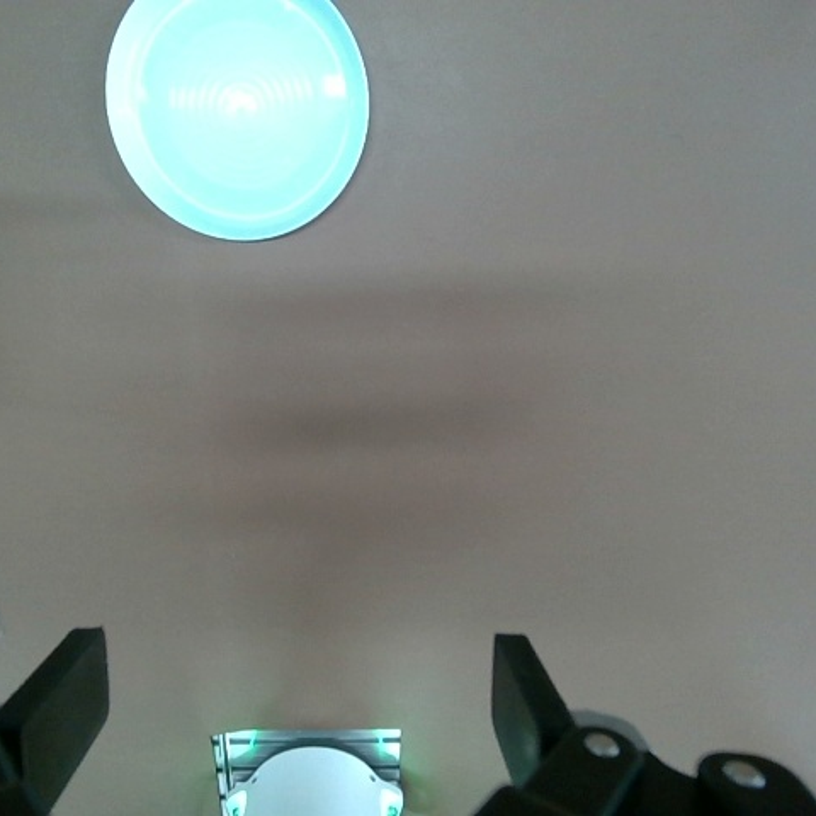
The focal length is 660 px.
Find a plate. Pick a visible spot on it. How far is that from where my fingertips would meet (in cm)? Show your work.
Where the fingertips would meet: pixel (306, 650), depth: about 16.4 cm
Plate: pixel (237, 97), depth: about 47.5 cm
Ahead = object depth - fingertip depth = 47.5 - 16.4 = 31.1 cm
Right of the fingertips: about -7.1 cm
Down from the fingertips: about -28.7 cm
Distance = sqrt(ahead^2 + right^2 + down^2) = sqrt(31.1^2 + (-7.1)^2 + (-28.7)^2) = 42.9 cm
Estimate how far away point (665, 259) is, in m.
0.517
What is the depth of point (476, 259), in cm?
51.7
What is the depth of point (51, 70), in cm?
47.1
